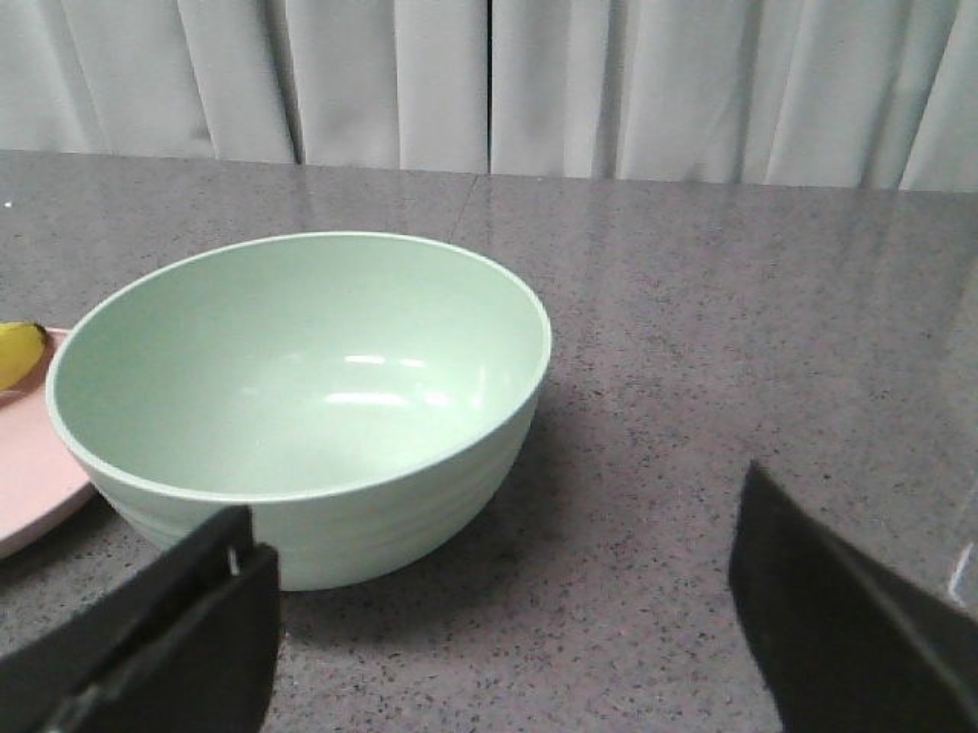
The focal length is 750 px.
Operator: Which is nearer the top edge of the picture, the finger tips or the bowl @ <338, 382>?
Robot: the bowl @ <338, 382>
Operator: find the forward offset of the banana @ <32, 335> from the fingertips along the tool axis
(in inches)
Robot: 12.3
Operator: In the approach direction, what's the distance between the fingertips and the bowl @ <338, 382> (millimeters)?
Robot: 277
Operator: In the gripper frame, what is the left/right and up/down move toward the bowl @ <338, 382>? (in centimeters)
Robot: left 8.4 and down 8.9
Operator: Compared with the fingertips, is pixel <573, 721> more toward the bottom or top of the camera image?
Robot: bottom
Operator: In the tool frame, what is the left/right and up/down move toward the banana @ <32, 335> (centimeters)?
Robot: left 26.6 and down 7.6
